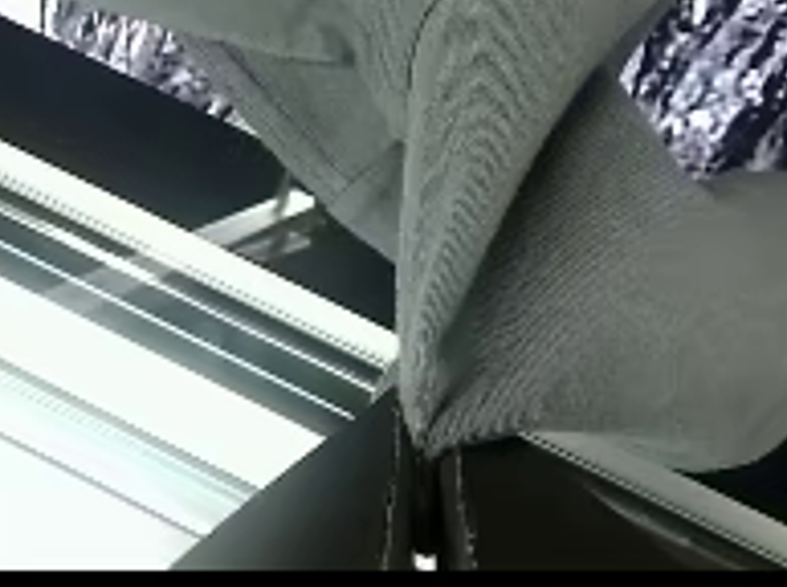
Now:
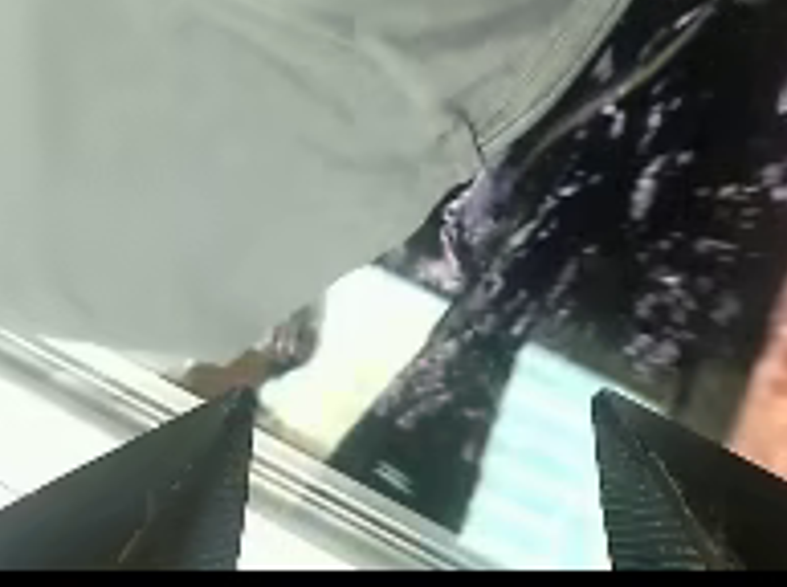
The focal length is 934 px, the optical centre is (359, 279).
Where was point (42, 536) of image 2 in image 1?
on the gripper
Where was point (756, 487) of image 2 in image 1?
on the gripper
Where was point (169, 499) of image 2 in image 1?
on the gripper
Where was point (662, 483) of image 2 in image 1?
on the gripper
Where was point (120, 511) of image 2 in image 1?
on the gripper
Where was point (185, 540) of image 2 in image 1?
on the gripper
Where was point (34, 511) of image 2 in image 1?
on the gripper
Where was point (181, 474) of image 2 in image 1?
on the gripper
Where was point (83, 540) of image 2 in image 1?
on the gripper
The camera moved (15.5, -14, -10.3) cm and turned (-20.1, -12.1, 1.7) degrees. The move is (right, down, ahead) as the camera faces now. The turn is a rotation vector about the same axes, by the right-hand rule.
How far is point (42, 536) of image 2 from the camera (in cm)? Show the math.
In image 1: it moves with the camera, so can't triangulate
Depth by eye ≈ 10.2 cm
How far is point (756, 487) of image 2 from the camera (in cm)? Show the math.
In image 1: it moves with the camera, so can't triangulate
Depth by eye ≈ 12.1 cm
